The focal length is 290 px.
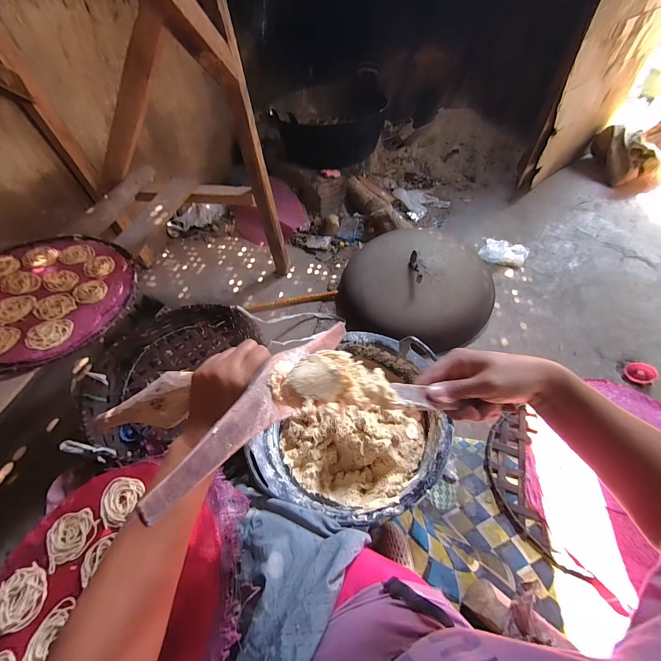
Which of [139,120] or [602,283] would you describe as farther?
[602,283]

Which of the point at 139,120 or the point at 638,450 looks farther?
the point at 139,120

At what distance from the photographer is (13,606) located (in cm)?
39.4

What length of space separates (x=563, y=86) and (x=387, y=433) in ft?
4.494

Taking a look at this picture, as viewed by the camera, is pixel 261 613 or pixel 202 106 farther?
pixel 202 106

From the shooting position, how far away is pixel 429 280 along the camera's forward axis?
2.942 feet

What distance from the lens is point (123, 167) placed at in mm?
914

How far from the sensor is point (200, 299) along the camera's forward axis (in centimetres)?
113.4

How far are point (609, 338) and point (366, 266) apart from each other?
0.759 metres

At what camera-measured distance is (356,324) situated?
947 mm

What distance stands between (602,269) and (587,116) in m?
0.764

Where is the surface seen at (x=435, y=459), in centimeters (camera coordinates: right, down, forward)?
(20.3, 25.0, 56.4)

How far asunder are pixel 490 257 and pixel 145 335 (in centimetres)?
120.3

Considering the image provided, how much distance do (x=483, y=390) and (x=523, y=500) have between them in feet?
1.784

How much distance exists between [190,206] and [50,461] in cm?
110.6

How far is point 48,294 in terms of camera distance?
0.650m

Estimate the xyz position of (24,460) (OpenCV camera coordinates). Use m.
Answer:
(-0.879, 0.372, 0.835)

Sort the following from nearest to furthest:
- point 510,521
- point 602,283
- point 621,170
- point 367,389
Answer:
point 367,389, point 510,521, point 602,283, point 621,170

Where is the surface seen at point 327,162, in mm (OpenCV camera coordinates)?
(-14, -868, 1505)

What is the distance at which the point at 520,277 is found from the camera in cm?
104.8

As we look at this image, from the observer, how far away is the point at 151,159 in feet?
4.240

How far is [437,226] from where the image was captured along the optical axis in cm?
131.9

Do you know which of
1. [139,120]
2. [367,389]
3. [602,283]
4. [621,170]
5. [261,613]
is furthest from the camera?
[621,170]
